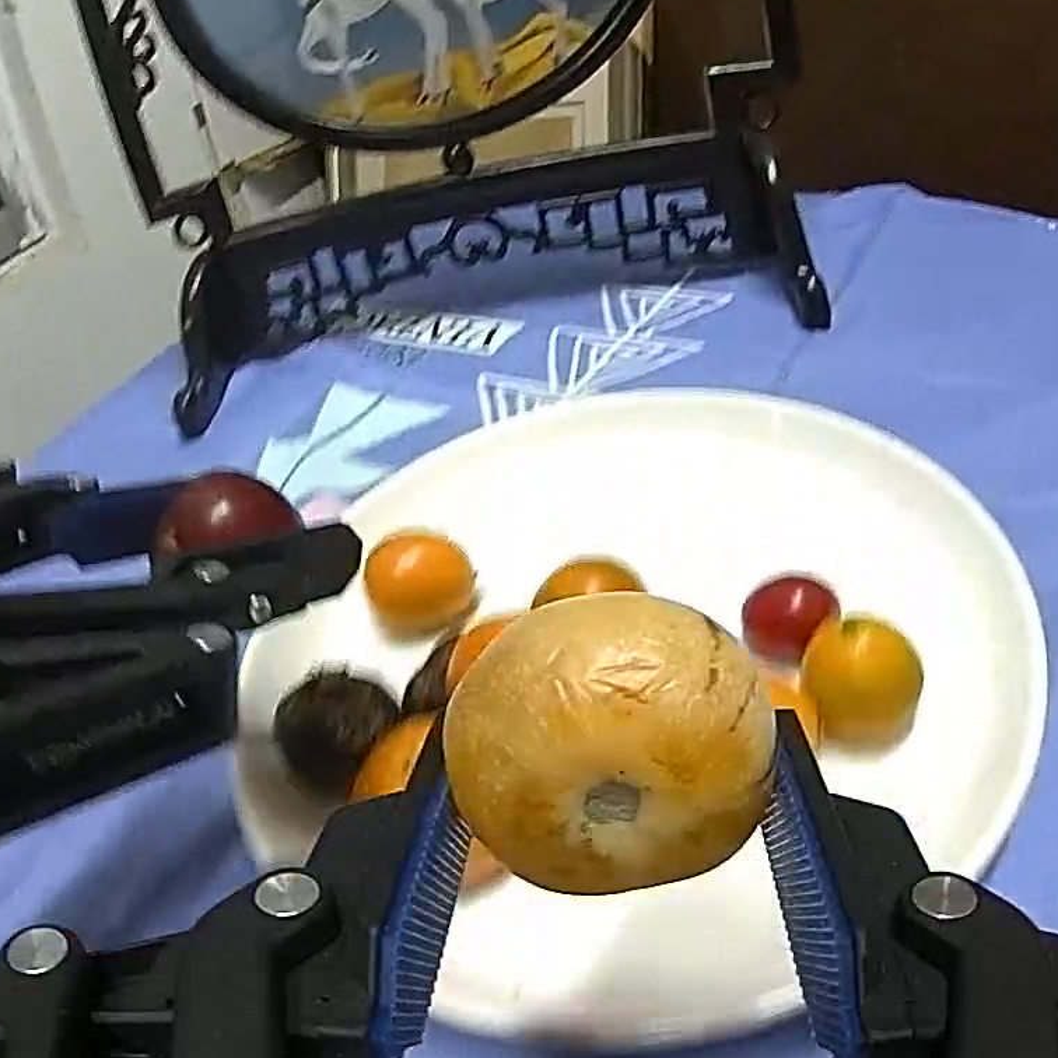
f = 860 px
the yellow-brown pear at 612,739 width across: 4cm
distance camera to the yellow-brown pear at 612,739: 9cm
